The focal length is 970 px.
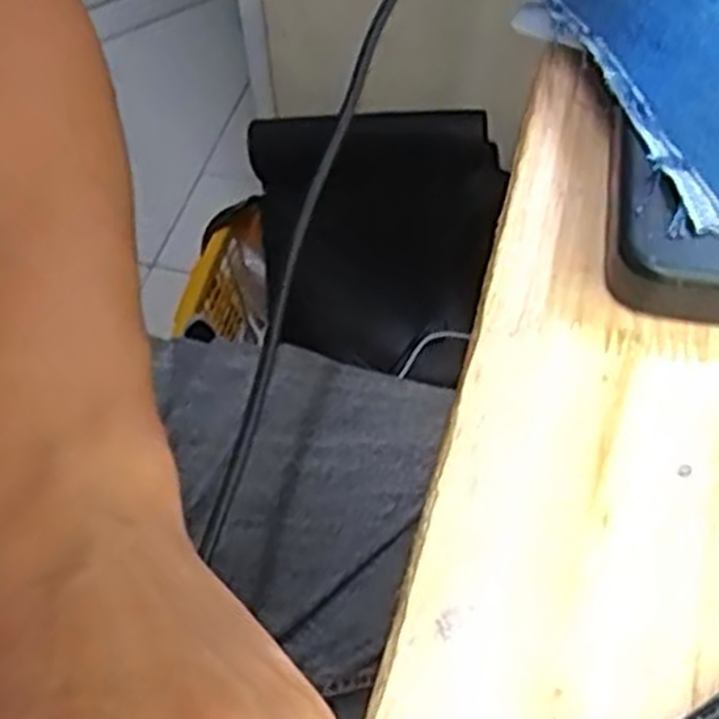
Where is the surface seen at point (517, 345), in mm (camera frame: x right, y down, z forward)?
(48, -4, 293)

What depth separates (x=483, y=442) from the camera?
0.274m

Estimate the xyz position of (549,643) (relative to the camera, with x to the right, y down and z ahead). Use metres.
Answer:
(0.047, 0.070, 0.240)

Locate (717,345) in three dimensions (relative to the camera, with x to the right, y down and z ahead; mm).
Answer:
(109, -4, 290)

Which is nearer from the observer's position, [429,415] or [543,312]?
[543,312]

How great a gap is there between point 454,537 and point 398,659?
34mm

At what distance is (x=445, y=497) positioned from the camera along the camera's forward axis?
0.264m

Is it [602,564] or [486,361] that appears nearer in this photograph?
[602,564]

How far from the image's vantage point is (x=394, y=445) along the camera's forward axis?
44.2 centimetres

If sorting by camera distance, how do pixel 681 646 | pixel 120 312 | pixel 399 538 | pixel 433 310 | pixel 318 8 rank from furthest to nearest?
pixel 433 310, pixel 318 8, pixel 399 538, pixel 120 312, pixel 681 646

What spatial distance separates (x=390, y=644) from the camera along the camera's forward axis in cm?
24.5

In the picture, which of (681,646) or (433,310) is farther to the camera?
(433,310)

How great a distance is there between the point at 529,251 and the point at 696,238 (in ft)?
0.180

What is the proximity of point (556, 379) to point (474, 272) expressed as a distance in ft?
2.077

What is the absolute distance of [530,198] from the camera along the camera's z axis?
329 mm

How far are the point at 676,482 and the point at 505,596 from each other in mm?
59

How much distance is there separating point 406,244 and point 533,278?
619 mm

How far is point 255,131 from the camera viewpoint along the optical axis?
916 millimetres

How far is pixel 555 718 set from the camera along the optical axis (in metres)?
0.231

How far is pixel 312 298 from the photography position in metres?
0.908

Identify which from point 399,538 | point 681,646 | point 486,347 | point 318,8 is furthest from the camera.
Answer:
point 318,8

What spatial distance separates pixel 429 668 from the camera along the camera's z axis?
240mm

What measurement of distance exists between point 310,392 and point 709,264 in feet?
0.757
